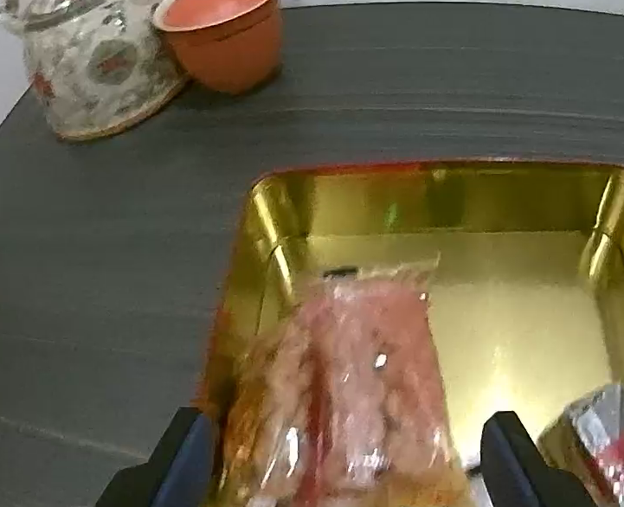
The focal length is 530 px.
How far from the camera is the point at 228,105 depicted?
1.190 feet

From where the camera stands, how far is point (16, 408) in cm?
24.2

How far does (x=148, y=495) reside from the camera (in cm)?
8.2

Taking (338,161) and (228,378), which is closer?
(228,378)

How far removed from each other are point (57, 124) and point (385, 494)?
0.355m

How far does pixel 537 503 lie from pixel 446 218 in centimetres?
18.3

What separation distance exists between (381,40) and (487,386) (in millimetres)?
282

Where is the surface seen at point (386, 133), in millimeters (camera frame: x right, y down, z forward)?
(44, -73, 315)

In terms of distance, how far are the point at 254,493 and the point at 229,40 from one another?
0.881ft

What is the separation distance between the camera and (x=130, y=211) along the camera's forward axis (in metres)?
0.314

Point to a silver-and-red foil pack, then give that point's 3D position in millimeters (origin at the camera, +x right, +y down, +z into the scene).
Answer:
(623, 455), at (101, 66, 144)

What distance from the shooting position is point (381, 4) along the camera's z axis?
1.380 feet

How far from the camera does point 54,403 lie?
24.0 cm

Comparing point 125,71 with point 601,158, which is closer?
point 601,158

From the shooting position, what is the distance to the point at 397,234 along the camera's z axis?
0.259 metres

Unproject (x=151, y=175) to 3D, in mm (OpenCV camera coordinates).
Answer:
(-103, -51, 331)

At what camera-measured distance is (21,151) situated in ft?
1.272
